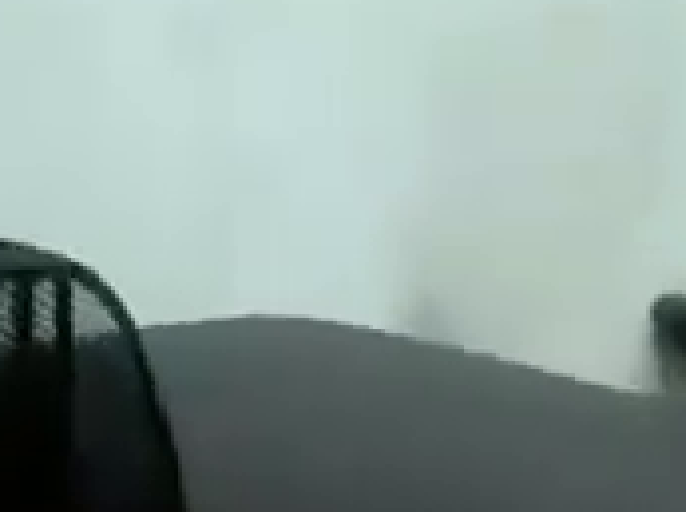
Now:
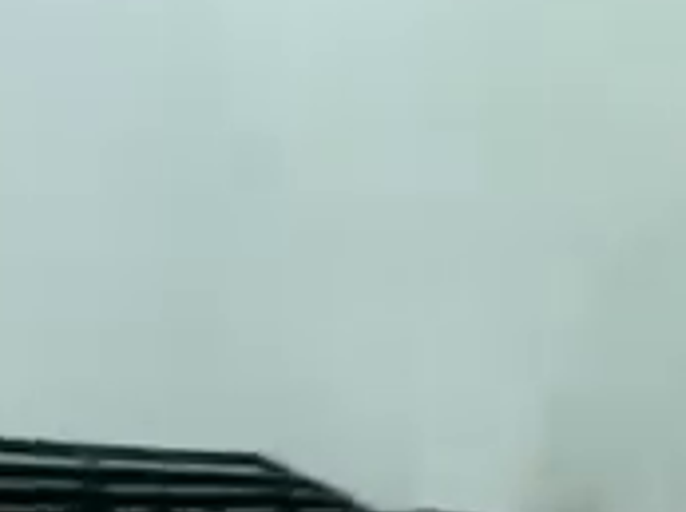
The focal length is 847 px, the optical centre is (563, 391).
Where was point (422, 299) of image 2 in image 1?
[243, 93]
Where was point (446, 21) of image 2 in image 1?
out of view
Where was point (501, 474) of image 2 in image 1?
[341, 274]
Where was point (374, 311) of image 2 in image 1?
[191, 109]
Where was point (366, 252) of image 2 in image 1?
[179, 47]
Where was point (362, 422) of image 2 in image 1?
[186, 229]
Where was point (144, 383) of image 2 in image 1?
out of view
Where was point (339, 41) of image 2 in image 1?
out of view
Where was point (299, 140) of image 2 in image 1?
out of view
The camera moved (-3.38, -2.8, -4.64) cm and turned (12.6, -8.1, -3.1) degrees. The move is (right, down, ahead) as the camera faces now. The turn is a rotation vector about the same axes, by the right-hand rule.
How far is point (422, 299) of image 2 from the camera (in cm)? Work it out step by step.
Match in image 1: (243, 93)
Lens distortion: too large to triangulate
Depth by eye ≈ 75.0 cm
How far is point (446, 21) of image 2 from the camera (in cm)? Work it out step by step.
Match in image 1: out of view, so can't triangulate
Depth by eye ≈ 71.8 cm
